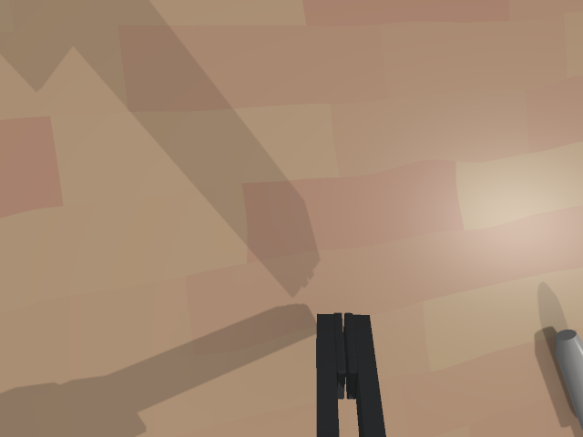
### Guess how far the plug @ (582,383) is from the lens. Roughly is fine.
That's 19 cm.

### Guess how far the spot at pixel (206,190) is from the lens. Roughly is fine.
That's 15 cm.

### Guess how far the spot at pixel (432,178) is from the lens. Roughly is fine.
That's 18 cm.

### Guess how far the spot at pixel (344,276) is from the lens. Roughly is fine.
That's 17 cm.

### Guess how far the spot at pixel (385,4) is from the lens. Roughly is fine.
That's 17 cm.

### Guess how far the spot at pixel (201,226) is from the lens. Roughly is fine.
That's 15 cm.

